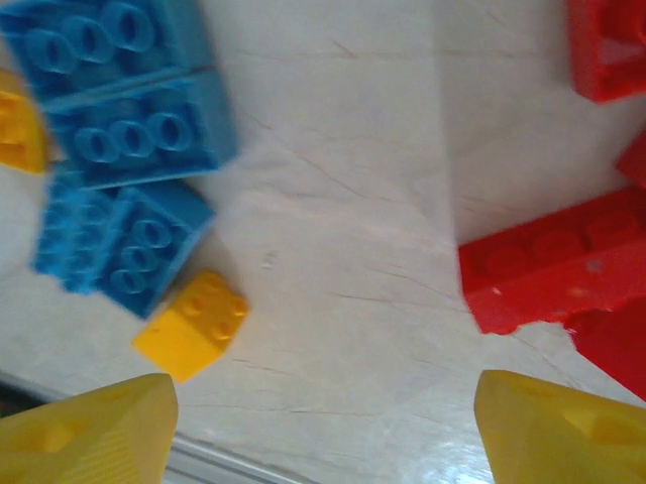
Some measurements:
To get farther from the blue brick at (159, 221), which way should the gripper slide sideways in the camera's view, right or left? Right.
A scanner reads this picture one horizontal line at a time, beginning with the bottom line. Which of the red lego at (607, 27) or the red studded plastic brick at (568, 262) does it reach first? The red studded plastic brick.
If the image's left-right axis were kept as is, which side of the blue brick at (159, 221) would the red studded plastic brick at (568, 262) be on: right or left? Right.
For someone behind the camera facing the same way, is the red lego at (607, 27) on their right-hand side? Yes.
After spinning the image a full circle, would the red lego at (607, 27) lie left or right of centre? Right.
